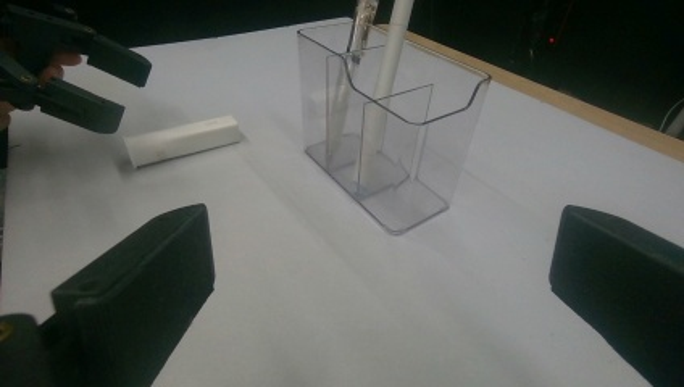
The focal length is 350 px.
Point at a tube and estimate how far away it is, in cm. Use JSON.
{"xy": [181, 141], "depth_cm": 28.8}
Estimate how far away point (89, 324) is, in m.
0.049
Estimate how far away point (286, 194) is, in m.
0.269
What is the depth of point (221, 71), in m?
0.440
